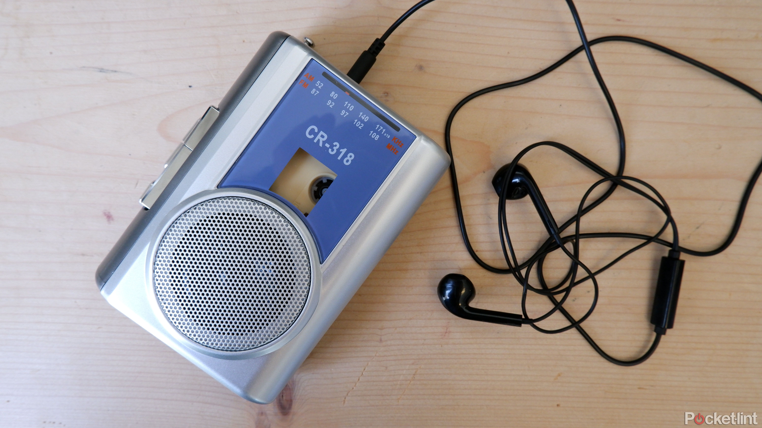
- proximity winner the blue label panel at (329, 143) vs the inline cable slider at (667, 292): The blue label panel.
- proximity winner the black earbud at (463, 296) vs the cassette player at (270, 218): The cassette player.
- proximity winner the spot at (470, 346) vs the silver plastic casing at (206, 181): The silver plastic casing at (206, 181).
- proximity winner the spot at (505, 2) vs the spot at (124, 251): The spot at (124, 251).
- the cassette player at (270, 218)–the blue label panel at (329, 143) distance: 0.04 m.
